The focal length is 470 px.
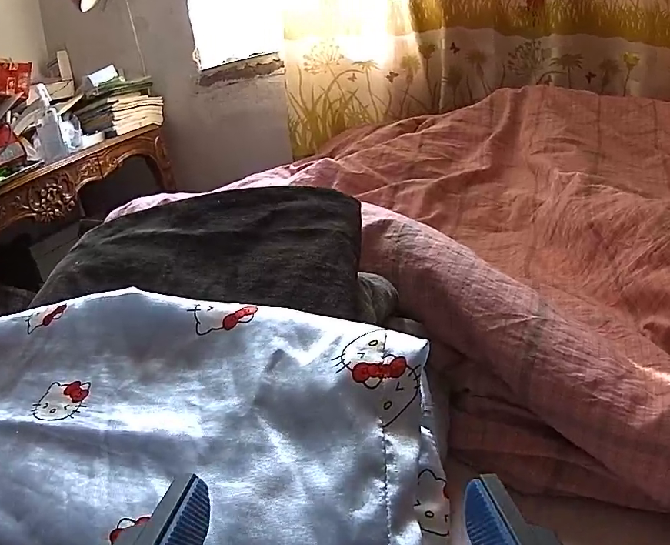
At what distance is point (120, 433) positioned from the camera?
0.159 metres

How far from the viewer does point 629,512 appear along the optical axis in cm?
24.1

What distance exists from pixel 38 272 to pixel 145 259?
1.231m

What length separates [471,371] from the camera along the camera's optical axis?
31.9 cm

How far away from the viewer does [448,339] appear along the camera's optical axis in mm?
321

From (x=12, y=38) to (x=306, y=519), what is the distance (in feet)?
6.043

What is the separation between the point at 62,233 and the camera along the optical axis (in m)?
1.306

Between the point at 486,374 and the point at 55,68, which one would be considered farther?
the point at 55,68

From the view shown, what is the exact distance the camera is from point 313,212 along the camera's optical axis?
0.931ft

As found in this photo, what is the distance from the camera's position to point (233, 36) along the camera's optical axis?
1.185 meters

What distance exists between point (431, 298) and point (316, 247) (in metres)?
0.102

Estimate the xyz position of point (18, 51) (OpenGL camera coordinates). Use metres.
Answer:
(-1.100, 0.846, -1.276)

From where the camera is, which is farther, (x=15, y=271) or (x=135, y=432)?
(x=15, y=271)

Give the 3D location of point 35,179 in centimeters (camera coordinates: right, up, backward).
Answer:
(-68.9, 24.6, -92.9)

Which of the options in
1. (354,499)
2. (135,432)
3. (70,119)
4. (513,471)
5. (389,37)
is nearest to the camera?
(354,499)

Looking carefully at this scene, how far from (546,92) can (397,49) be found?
358 millimetres

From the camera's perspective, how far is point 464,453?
31.4cm

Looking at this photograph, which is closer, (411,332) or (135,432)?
(135,432)

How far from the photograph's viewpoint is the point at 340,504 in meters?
0.134

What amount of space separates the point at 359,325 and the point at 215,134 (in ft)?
4.138

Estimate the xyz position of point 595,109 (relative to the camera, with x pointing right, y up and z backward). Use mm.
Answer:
(457, 311, -721)

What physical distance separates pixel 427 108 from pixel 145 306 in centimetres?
97.7

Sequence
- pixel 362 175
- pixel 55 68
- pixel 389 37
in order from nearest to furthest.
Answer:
pixel 362 175 < pixel 389 37 < pixel 55 68
